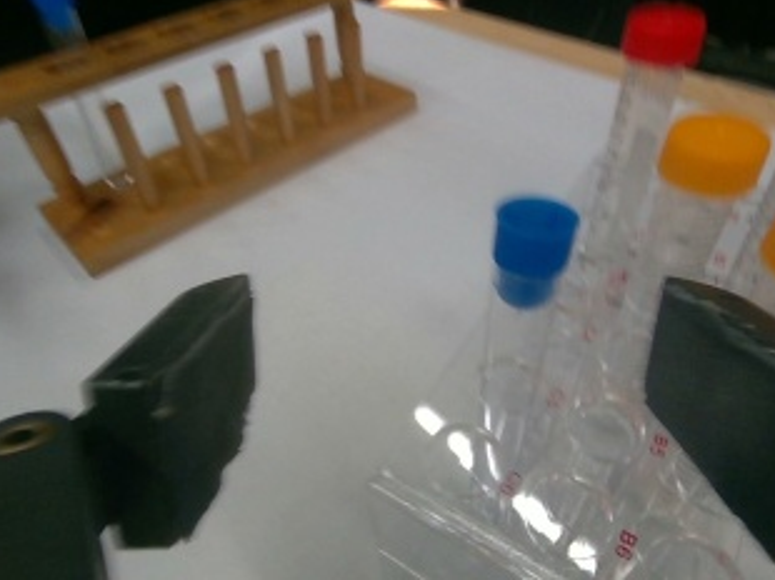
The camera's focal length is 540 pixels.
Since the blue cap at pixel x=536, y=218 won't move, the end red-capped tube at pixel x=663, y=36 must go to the left in the image to meet it.
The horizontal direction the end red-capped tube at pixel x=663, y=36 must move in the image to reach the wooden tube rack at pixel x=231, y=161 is left.
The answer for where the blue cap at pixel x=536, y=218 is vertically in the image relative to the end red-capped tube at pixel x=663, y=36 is down.
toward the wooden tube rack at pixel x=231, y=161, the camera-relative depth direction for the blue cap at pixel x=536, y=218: farther
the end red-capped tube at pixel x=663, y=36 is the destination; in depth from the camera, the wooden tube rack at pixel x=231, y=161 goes closer
